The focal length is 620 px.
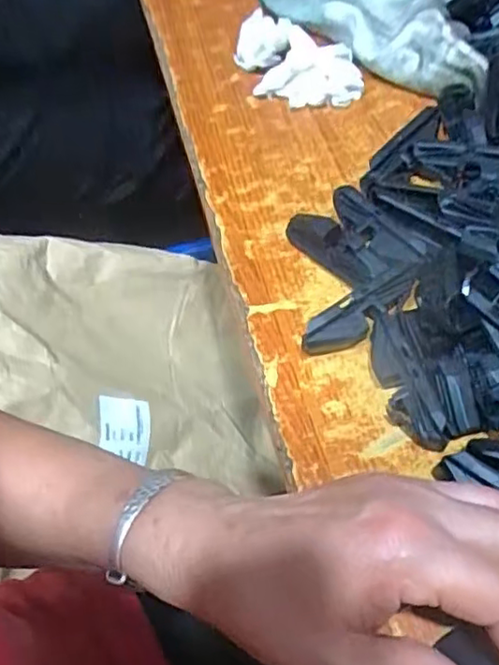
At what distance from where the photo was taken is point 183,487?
251mm

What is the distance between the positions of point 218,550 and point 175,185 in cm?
63.2

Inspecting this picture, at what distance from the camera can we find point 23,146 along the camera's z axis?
731 millimetres

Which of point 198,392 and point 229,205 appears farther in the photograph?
point 198,392

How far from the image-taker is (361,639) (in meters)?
0.202

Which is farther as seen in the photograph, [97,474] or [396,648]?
[97,474]

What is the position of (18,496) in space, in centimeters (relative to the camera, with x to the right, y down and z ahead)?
(-9.9, 7.1, 26.8)

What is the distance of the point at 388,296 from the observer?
1.077 feet

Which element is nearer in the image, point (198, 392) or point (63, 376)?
point (63, 376)

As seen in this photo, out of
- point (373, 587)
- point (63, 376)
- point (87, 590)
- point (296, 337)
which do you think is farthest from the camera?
point (63, 376)

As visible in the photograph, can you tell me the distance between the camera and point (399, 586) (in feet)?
0.625

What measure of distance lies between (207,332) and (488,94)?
0.475 meters

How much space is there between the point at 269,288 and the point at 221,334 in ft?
1.535

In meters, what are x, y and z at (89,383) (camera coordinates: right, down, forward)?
(-0.173, 0.057, 0.687)

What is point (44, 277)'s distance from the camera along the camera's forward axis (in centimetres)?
72.1

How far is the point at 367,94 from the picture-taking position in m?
0.456

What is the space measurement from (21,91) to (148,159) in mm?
147

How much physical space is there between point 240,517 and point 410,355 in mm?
121

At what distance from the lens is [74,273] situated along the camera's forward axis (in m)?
0.741

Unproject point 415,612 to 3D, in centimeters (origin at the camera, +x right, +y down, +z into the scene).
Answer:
(6.8, 11.5, 23.9)

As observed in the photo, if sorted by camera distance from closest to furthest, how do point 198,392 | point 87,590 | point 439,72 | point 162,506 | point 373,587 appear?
point 373,587, point 162,506, point 87,590, point 439,72, point 198,392

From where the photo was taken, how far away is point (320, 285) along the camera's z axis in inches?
13.97

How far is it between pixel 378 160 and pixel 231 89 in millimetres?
146
